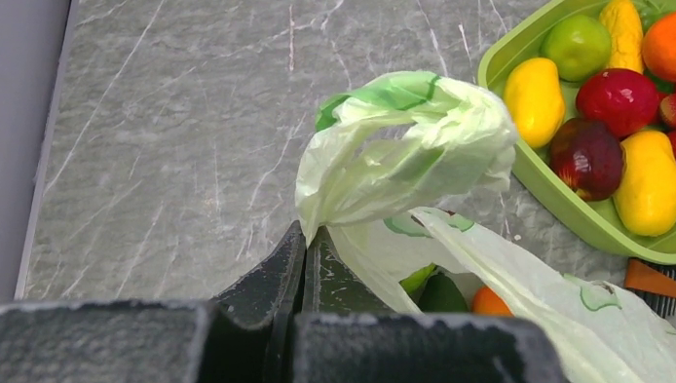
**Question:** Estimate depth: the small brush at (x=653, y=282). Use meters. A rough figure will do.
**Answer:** The picture puts the small brush at (x=653, y=282) at a depth of 0.43 m.

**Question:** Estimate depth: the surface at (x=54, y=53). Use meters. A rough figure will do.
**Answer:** The picture puts the surface at (x=54, y=53) at a depth of 0.54 m.

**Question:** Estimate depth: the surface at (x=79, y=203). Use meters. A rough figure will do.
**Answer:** The picture puts the surface at (x=79, y=203) at a depth of 0.45 m.

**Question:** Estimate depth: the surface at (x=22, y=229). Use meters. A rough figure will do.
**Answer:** The picture puts the surface at (x=22, y=229) at a depth of 0.46 m.

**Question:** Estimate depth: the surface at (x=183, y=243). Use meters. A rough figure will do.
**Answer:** The picture puts the surface at (x=183, y=243) at a depth of 0.44 m.

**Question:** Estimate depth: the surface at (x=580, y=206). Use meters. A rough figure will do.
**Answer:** The picture puts the surface at (x=580, y=206) at a depth of 0.39 m.

